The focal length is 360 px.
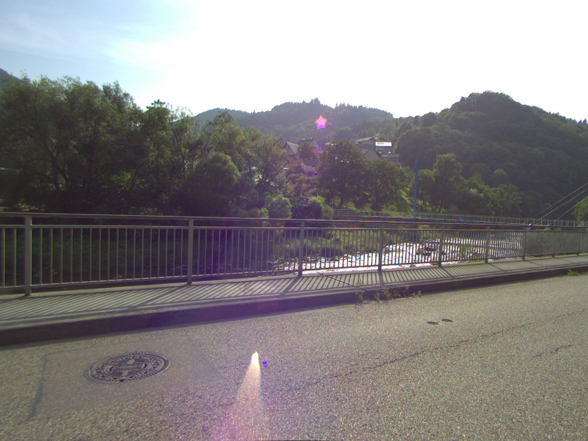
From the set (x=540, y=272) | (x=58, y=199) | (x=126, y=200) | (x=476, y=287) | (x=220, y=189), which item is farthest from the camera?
(x=220, y=189)

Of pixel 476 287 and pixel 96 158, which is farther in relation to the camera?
pixel 96 158

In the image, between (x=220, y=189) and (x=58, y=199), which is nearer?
(x=58, y=199)

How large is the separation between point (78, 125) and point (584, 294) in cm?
3748

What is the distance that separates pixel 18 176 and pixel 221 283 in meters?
38.7

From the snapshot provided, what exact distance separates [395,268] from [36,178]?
42.1 meters

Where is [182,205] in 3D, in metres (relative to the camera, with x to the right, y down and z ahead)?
(-15.99, -2.00, 52.20)

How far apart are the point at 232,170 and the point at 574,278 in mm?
33465

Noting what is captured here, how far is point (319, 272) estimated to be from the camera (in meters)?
7.97

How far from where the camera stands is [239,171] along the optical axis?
132ft

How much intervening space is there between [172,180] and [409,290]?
39.0m

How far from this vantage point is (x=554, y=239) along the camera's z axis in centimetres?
1450

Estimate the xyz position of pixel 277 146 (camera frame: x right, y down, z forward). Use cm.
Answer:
(-237, -1014, 5152)

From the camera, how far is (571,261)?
12243mm

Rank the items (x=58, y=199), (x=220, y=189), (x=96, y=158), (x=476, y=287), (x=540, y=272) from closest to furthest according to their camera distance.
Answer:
(x=476, y=287), (x=540, y=272), (x=96, y=158), (x=58, y=199), (x=220, y=189)

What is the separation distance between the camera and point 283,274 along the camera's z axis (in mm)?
7647

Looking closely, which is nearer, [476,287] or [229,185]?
[476,287]

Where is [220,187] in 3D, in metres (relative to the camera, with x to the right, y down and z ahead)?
(-9.11, -3.99, 45.25)

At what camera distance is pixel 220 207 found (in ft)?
148

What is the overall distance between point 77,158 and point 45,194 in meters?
10.9

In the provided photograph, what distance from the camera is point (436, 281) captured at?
317 inches

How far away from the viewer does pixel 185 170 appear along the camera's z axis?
1753 inches

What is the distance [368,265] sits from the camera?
9165 mm
